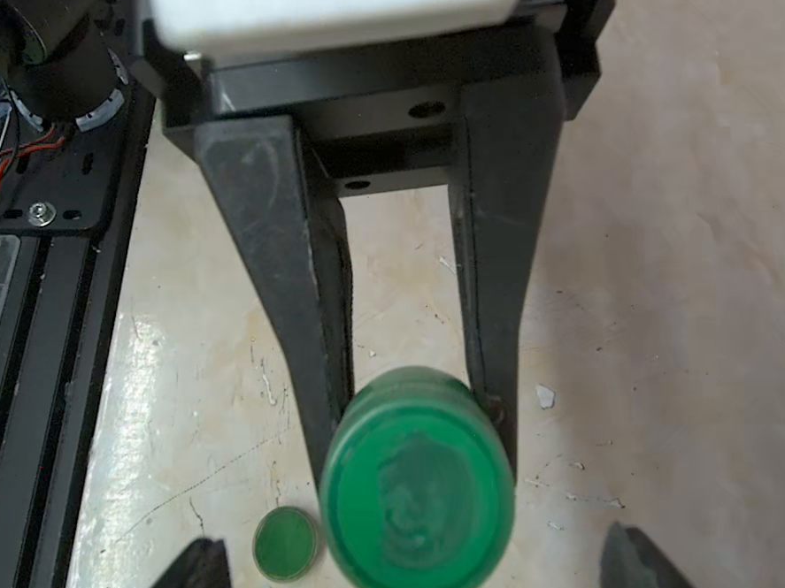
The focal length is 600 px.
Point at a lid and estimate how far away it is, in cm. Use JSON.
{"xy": [417, 506], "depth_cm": 9.7}
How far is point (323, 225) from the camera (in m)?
0.132
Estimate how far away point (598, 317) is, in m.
0.388
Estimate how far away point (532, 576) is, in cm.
32.0
